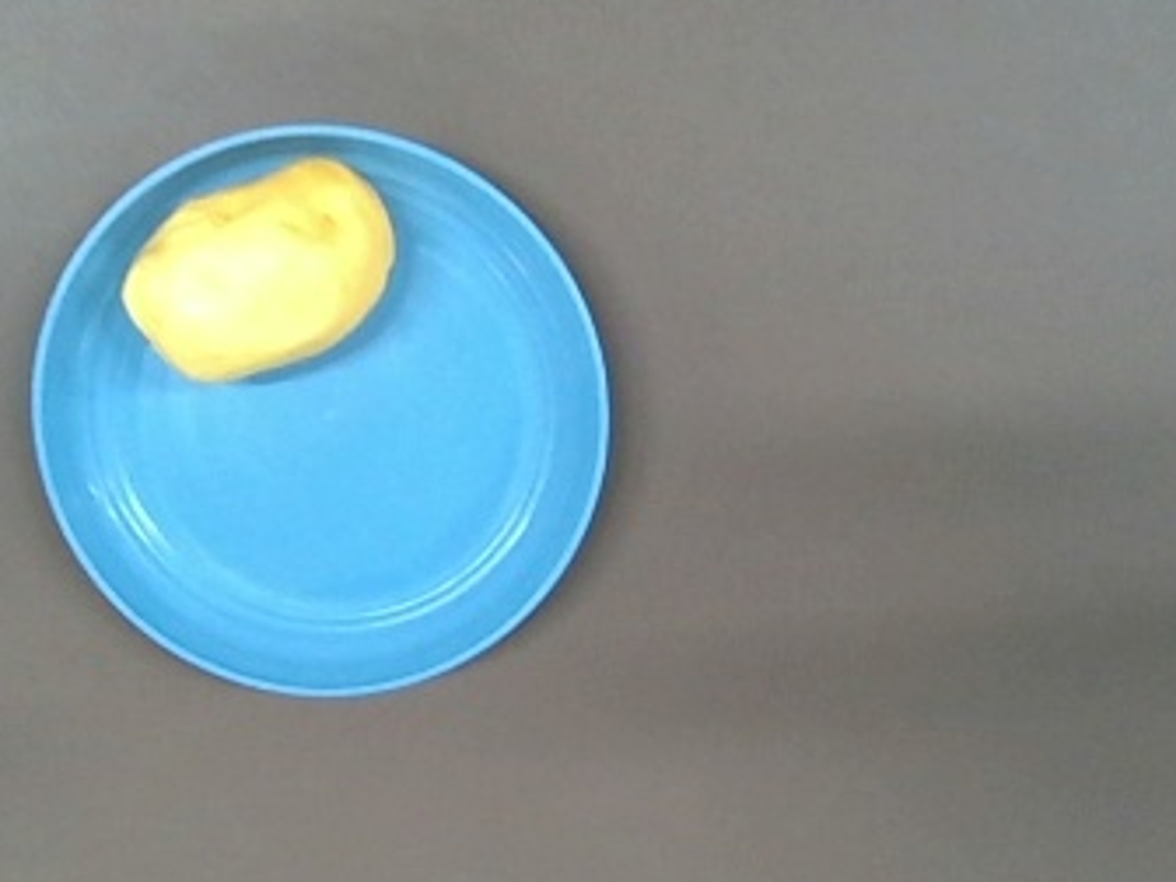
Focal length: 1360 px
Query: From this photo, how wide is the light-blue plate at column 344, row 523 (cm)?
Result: 20.0 cm.
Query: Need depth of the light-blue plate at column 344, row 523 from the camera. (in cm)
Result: 49.2 cm.
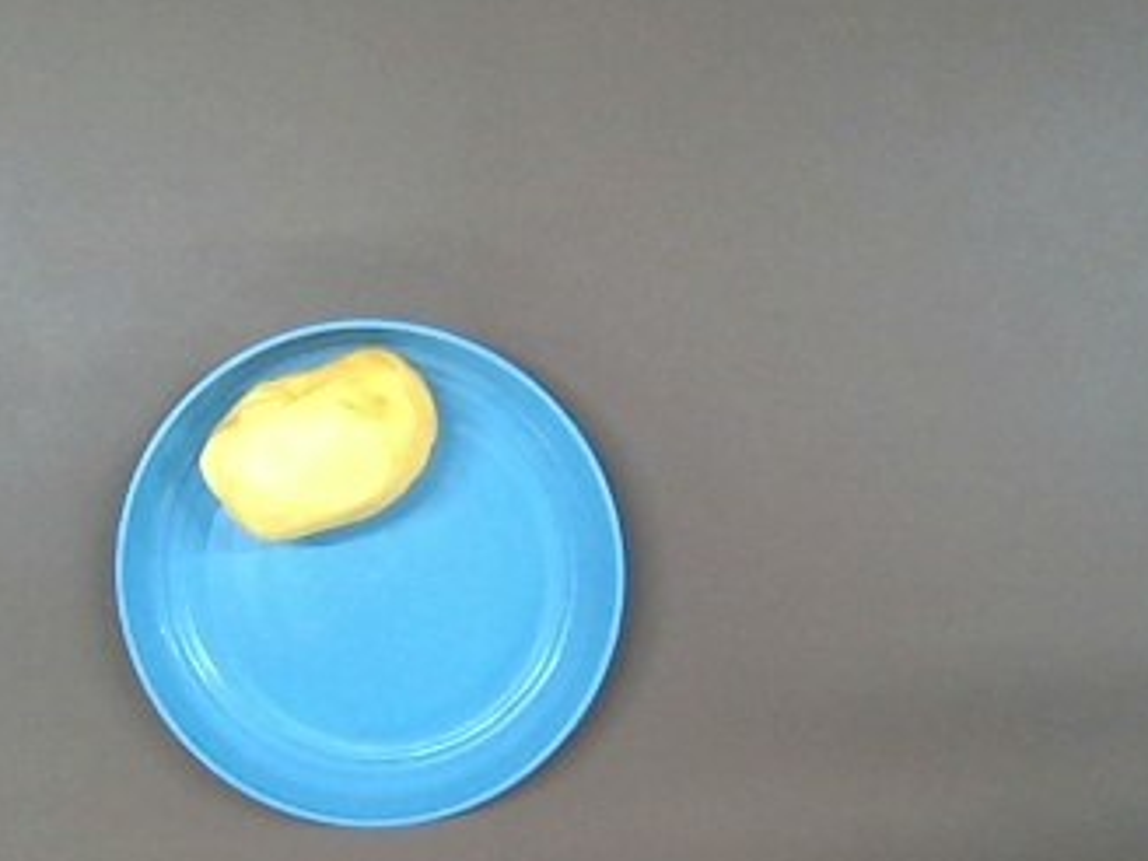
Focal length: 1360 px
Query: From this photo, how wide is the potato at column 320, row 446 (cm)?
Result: 6.0 cm.
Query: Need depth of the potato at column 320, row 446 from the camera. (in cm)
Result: 49.7 cm.
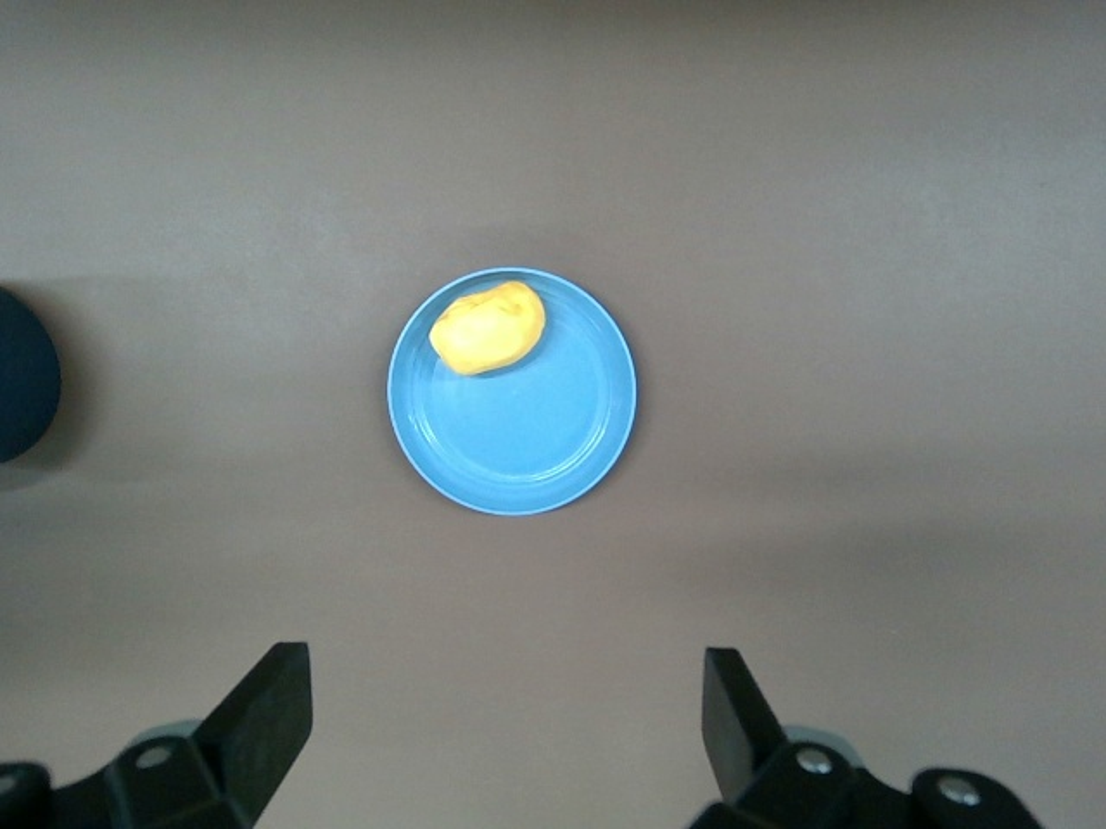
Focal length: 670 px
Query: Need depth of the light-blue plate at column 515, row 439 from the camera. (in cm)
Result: 55.6 cm.
